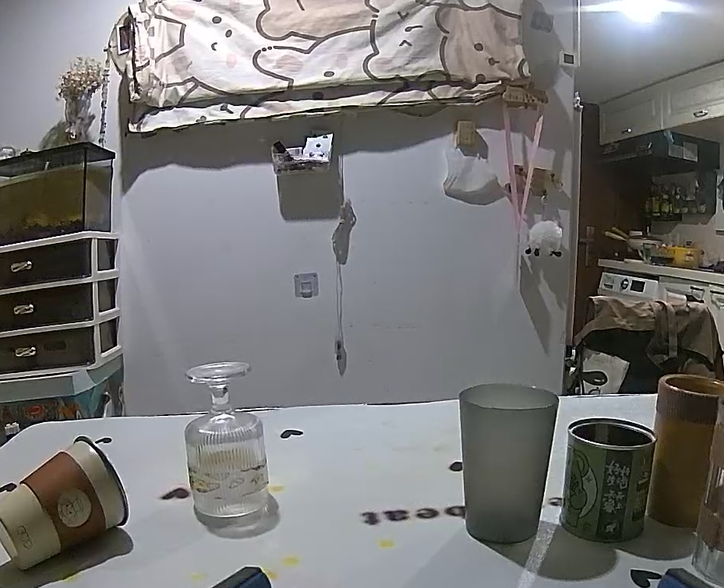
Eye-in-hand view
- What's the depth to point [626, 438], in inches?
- 17.4 in
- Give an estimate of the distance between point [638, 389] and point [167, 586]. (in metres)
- 1.357 m
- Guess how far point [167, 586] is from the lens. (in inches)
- 14.2 in
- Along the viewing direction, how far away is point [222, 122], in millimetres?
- 1306 mm
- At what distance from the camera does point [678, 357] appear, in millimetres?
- 1417 mm
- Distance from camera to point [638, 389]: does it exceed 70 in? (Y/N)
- N
